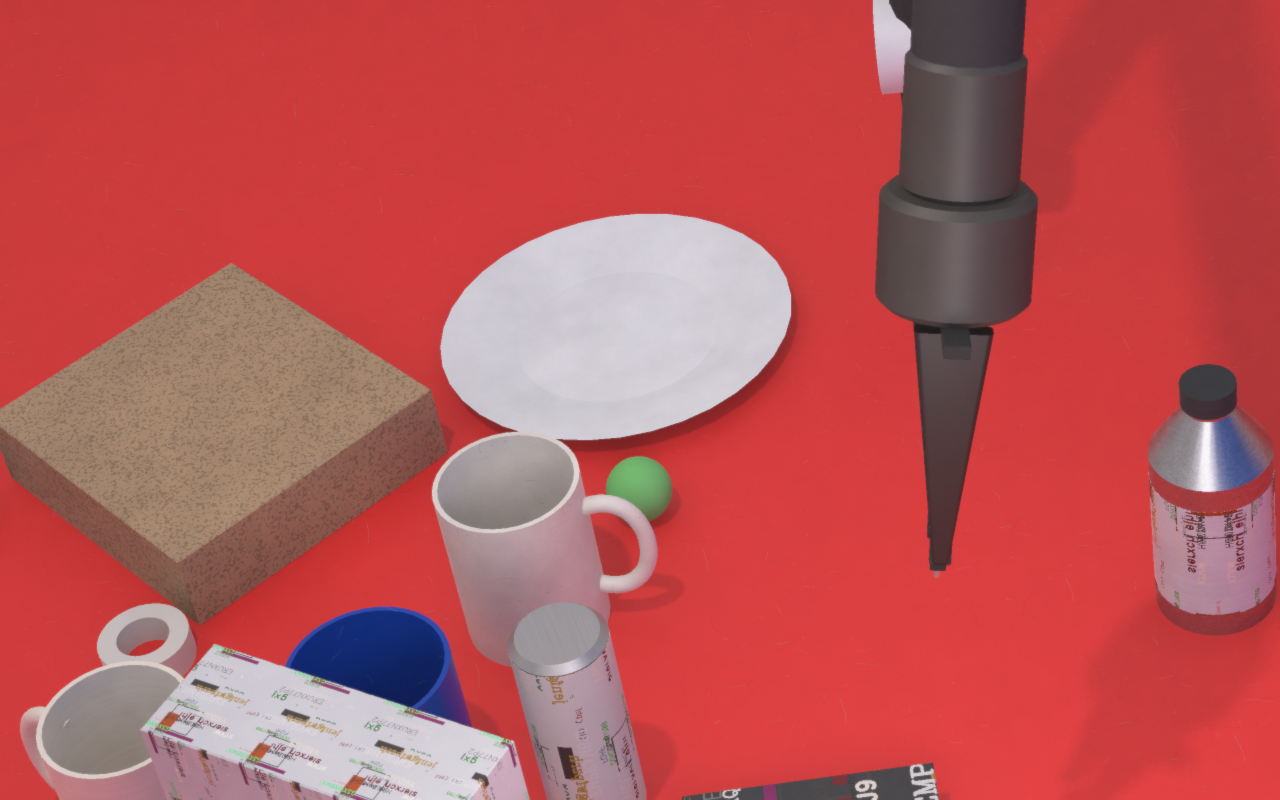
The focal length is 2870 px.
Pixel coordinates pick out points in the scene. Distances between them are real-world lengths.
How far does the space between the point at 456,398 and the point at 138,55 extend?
538mm

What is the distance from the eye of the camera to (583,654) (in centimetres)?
145.8

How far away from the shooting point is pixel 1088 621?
160.6 centimetres

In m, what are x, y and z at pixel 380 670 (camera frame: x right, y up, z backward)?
(-0.143, -0.149, -1.585)

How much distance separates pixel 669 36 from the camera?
6.981 ft

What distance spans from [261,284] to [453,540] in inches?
13.77

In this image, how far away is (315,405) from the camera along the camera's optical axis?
1775mm

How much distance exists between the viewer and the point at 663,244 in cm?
191.6

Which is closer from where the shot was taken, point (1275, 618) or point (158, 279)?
point (1275, 618)

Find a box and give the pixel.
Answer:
(219, 439)

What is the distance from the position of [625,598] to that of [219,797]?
1.306ft

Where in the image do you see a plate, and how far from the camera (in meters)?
(616, 326), 1.868 meters

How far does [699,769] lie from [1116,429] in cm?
35.0

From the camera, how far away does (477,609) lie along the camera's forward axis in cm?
163.1

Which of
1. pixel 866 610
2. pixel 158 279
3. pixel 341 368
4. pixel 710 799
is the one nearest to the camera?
pixel 710 799

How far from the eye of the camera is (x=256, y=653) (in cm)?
169.3

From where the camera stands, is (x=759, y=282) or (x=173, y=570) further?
(x=759, y=282)

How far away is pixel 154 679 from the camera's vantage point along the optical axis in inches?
60.85

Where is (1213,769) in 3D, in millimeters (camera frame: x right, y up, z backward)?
(301, -194, -1511)
